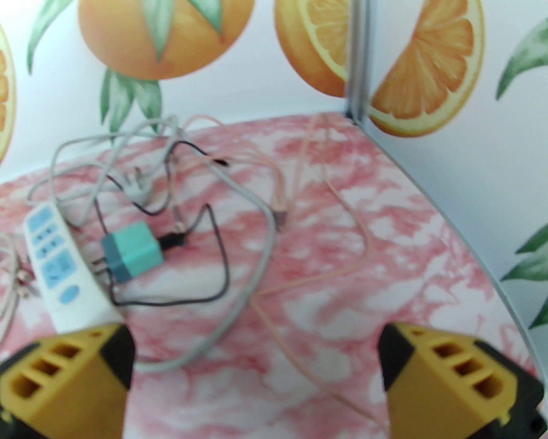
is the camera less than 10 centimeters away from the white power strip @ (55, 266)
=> no
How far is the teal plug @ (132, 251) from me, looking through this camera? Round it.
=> 21 centimeters
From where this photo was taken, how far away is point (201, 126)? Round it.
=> 44 centimeters
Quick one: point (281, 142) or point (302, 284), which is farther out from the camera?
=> point (281, 142)
